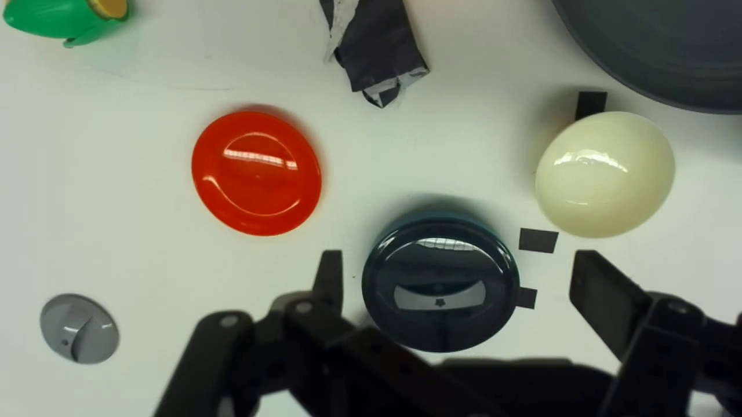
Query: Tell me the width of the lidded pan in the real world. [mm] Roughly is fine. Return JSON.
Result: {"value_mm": 114}
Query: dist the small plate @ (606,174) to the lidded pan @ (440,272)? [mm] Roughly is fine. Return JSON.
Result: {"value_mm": 134}
